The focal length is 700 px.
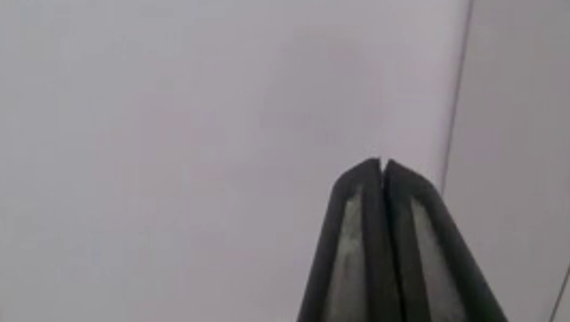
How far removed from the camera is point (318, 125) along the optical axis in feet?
2.281

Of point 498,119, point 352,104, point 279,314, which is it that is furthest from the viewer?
point 279,314

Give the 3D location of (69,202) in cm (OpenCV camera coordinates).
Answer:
(-22.4, 4.5, 74.9)

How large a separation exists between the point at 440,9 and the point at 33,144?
15.97 inches

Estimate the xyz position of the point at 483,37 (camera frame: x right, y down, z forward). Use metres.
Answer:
(0.163, -0.100, 0.578)

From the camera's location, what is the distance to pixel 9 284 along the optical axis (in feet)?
2.697

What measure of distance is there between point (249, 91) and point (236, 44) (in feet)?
0.163

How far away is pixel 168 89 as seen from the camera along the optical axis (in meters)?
0.667

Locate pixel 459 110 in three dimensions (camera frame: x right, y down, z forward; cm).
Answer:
(16.5, -4.7, 66.3)

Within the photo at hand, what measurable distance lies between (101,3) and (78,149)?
0.159m

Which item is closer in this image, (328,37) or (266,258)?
(328,37)

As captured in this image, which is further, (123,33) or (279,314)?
(279,314)

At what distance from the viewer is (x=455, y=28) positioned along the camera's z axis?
63.3 centimetres

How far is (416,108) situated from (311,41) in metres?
0.126

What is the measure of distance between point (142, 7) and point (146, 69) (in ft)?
0.197

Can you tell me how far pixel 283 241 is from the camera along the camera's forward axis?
2.598ft

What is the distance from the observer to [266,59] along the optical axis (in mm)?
650

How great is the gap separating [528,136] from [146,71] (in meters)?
0.346

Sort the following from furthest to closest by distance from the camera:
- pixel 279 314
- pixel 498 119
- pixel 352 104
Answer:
pixel 279 314, pixel 352 104, pixel 498 119

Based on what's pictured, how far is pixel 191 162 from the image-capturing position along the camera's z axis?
719 mm

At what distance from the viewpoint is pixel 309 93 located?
2.205 feet

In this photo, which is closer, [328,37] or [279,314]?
[328,37]

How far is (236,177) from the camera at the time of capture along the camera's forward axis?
732 mm
